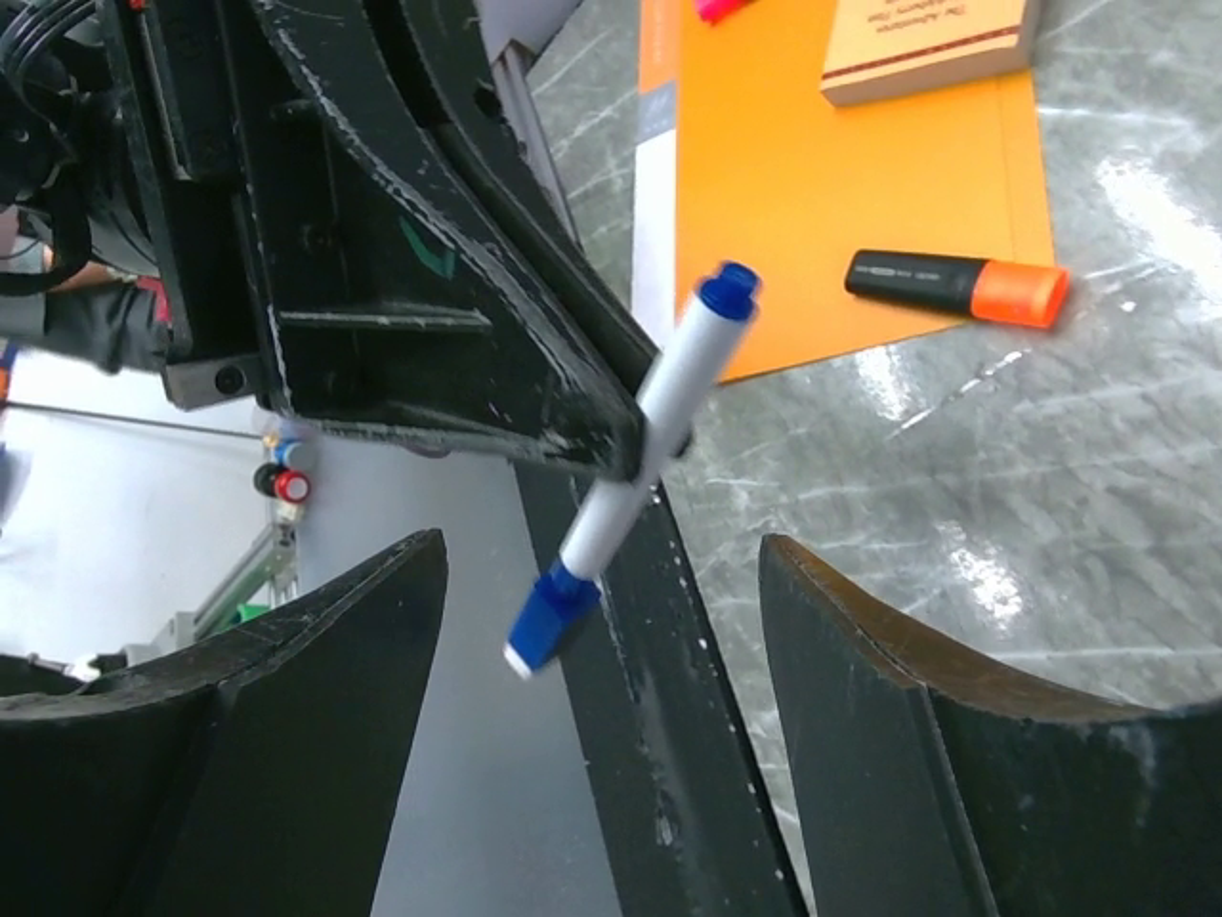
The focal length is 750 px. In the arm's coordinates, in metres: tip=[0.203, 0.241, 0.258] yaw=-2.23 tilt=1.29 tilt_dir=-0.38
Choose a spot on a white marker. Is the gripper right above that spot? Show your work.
White marker: pixel (684, 371)
Spot straight below the gripper: (598, 547)
Error right in the picture ≈ 0.038 m
Error up in the picture ≈ 0.021 m
Picture right, in the arm's axes = (cos(yaw), sin(yaw)) = (cos(-2.23), sin(-2.23)) = (-0.612, -0.790)
Picture up, in the arm's axes = (-sin(yaw), cos(yaw)) = (0.790, -0.612)
Move = error right · picture right + error up · picture up = 0.038 · (-0.612, -0.790) + 0.021 · (0.790, -0.612) = (-0.007, -0.043) m
Goal = tip + move = (0.203, 0.241) + (-0.007, -0.043) = (0.196, 0.198) m
Distance to move = √((-0.007)² + (-0.043)²) = 0.044 m
Lined up (within 0.02 m)? 0.044 ≥ 0.02, so no
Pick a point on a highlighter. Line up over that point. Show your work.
Highlighter: pixel (974, 287)
Spot straight below the gripper: (598, 547)
Error right in the picture ≈ 0.008 m
Error up in the picture ≈ 0.148 m
Picture right, in the arm's axes = (cos(yaw), sin(yaw)) = (cos(-2.23), sin(-2.23)) = (-0.612, -0.790)
Picture up, in the arm's axes = (-sin(yaw), cos(yaw)) = (0.790, -0.612)
Move = error right · picture right + error up · picture up = 0.008 · (-0.612, -0.790) + 0.148 · (0.790, -0.612) = (0.112, -0.097) m
Goal = tip + move = (0.203, 0.241) + (0.112, -0.097) = (0.315, 0.144) m
Distance to move = √(0.112² + (-0.097)²) = 0.148 m
Lined up before moving (within 0.02 m)? 0.148 ≥ 0.02, so no
